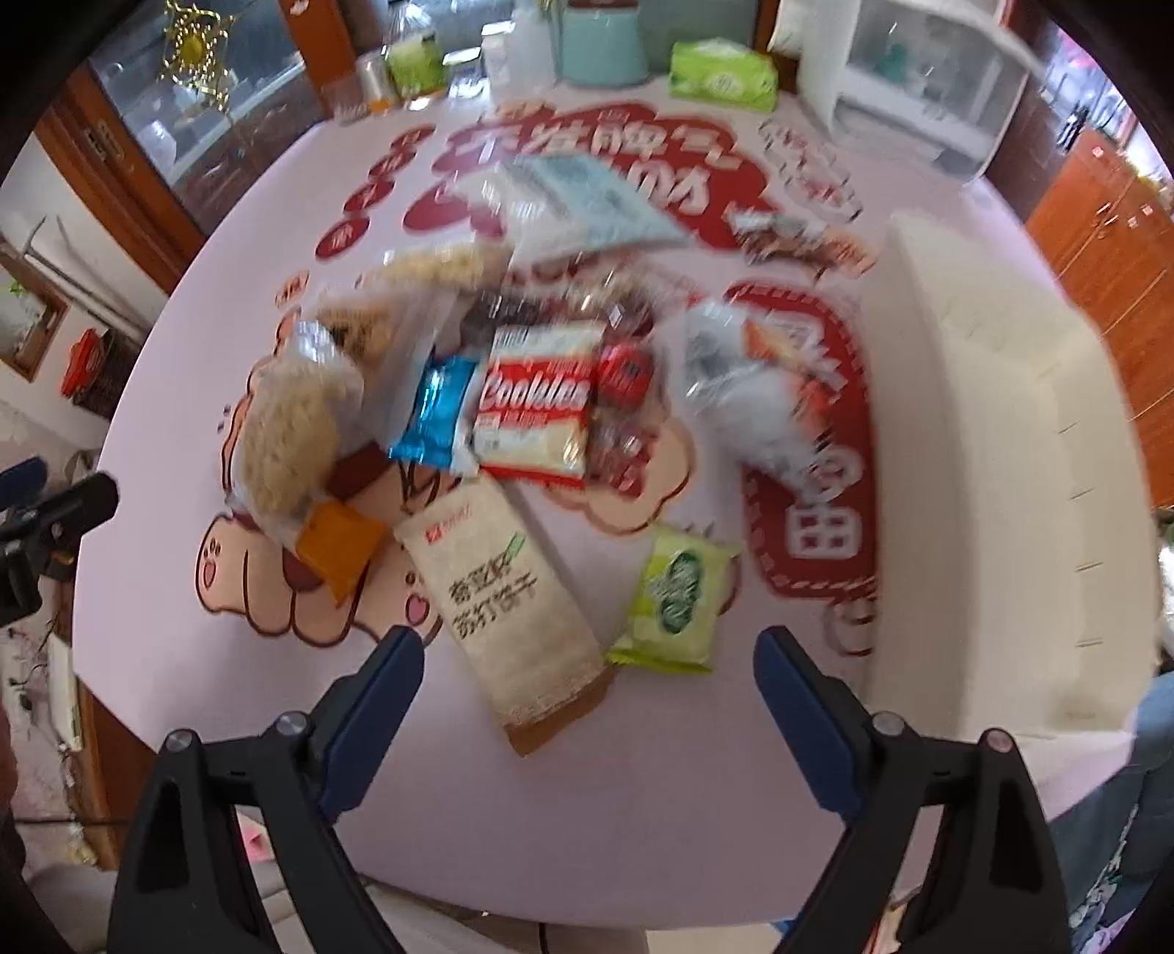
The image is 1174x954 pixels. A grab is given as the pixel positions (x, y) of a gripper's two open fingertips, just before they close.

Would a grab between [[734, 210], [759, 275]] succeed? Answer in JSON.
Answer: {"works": true}

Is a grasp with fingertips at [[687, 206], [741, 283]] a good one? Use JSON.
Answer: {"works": false, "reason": "misses"}

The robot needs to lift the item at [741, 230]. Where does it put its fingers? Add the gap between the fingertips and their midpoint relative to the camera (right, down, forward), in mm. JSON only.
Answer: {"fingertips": [[752, 208], [785, 283]], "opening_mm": 89, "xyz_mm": [131, -191, 267]}

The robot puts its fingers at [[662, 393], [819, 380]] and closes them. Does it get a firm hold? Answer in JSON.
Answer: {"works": true}

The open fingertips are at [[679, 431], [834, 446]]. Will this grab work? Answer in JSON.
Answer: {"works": true}

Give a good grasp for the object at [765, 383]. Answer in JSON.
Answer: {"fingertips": [[678, 387], [838, 429]]}

